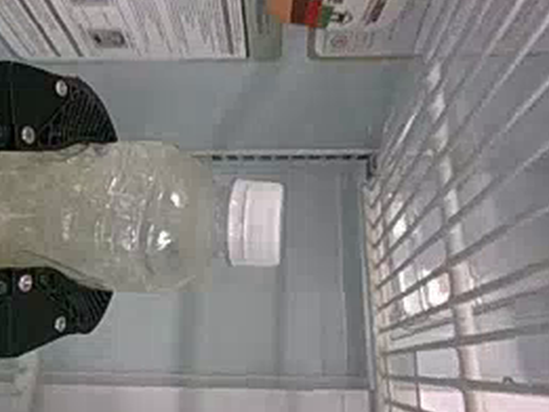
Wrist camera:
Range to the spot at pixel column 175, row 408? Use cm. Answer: 35.1 cm
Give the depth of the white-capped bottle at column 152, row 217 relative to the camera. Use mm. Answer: 143 mm
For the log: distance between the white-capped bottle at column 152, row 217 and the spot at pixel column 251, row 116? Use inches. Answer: 8.2 in
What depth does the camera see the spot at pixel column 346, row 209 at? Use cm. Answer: 41.6 cm
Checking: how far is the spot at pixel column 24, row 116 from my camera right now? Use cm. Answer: 13.4 cm
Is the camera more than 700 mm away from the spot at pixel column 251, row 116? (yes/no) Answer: No
